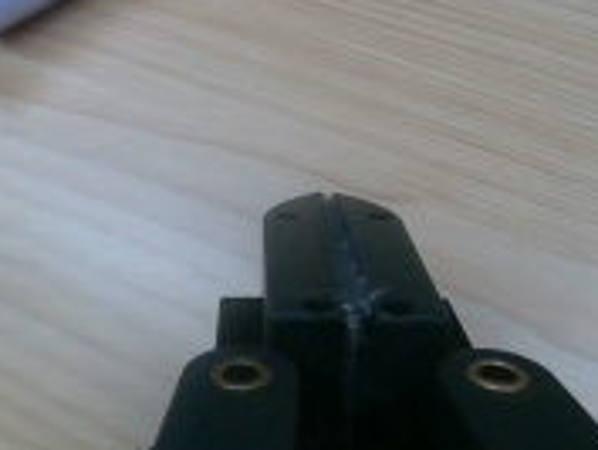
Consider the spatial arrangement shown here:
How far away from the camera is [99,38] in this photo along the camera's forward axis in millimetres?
176

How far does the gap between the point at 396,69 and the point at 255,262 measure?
6.1cm

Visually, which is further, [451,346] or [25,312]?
[25,312]

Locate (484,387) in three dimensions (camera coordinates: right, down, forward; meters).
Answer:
(0.018, 0.016, 0.072)

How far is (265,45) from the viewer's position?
0.580 feet

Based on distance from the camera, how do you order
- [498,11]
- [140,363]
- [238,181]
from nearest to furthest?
[140,363]
[238,181]
[498,11]

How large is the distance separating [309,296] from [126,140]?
0.094 metres

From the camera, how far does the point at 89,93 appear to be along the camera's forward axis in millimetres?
167

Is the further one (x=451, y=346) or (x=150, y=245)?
(x=150, y=245)

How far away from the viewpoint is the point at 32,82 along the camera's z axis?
0.168 meters

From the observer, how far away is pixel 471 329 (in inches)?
5.62

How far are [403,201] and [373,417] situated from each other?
3.26 inches

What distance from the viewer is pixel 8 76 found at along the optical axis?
6.65 inches

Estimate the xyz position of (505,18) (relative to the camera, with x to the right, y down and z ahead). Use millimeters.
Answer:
(51, -51, 185)

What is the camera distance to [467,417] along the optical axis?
0.223 ft

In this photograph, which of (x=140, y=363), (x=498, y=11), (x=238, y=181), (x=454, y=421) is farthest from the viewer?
(x=498, y=11)

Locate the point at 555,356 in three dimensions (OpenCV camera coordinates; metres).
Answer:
(0.048, 0.025, 0.141)

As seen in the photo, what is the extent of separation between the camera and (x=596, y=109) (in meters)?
0.172

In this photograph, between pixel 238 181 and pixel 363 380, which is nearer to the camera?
pixel 363 380

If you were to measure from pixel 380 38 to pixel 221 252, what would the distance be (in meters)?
0.069

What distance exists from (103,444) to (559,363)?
0.279ft

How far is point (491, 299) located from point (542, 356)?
1.4 centimetres

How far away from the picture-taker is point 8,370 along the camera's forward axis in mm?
133
